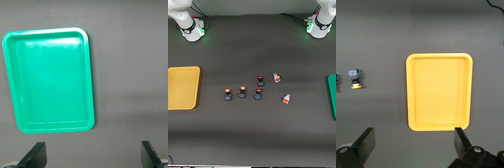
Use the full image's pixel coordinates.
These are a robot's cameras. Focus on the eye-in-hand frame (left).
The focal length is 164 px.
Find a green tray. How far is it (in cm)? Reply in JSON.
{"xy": [89, 78], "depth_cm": 50.9}
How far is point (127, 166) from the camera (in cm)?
60.4
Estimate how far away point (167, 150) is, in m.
0.587
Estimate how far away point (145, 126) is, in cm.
57.0
